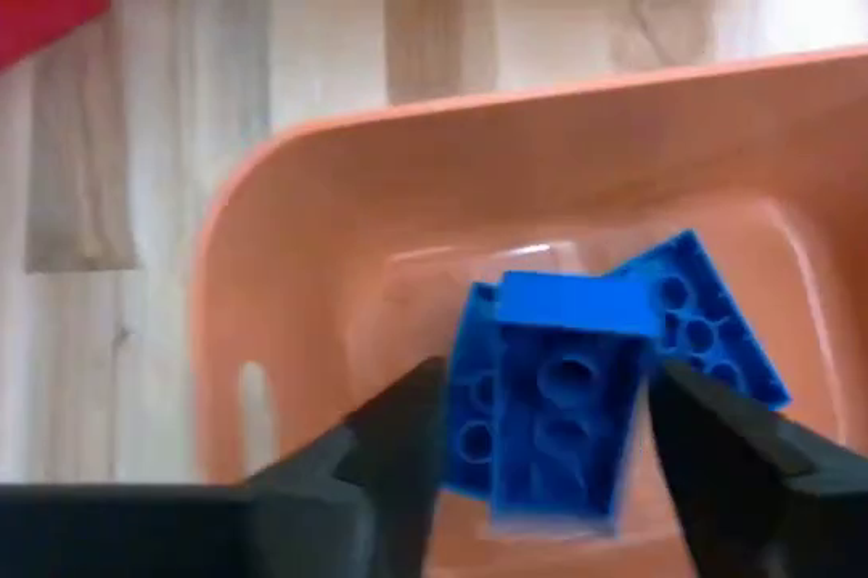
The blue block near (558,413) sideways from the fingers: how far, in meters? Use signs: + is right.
+0.003
